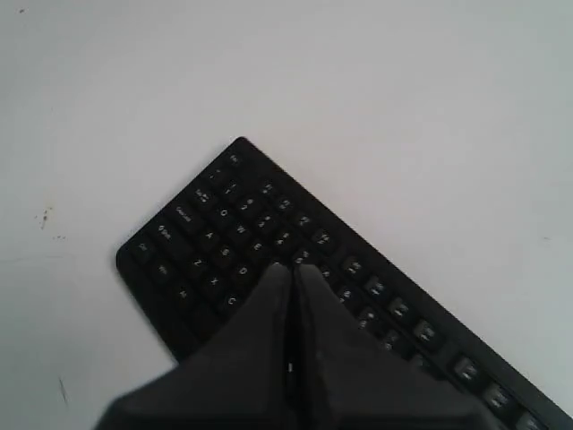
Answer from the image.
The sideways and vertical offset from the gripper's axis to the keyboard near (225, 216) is 4.4 cm to the left and 5.2 cm down.
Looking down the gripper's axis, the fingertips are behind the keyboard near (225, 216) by 19.8 cm.
